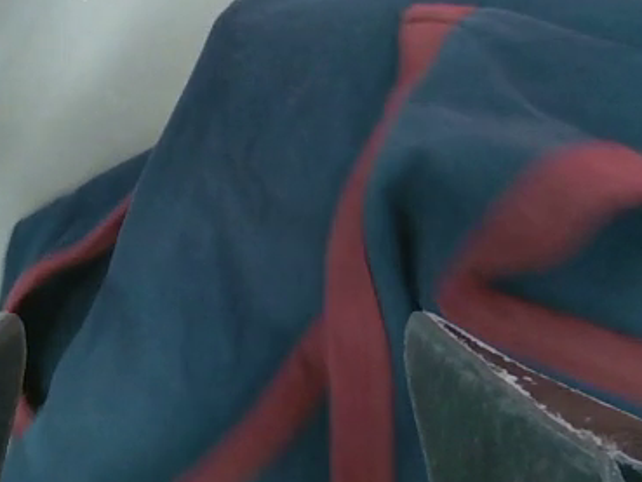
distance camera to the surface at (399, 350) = 188 mm
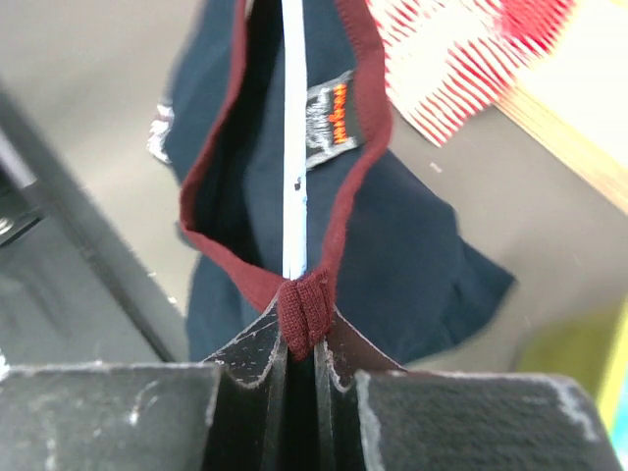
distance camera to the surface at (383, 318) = 326 mm
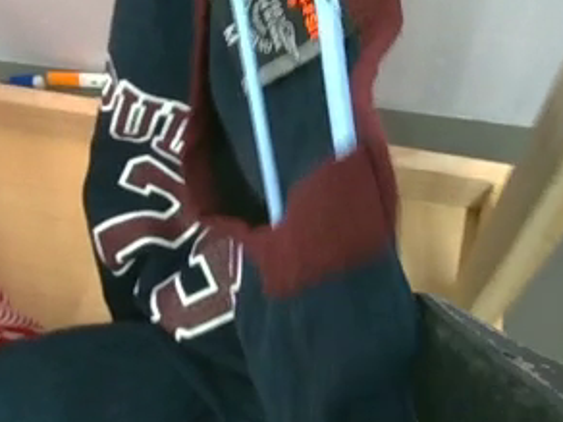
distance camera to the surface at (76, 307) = 554 mm
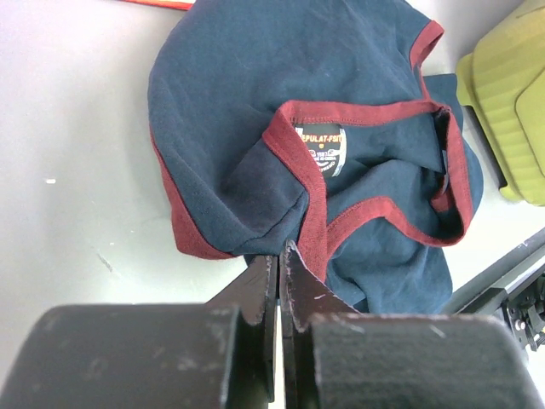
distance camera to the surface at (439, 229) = 308 mm
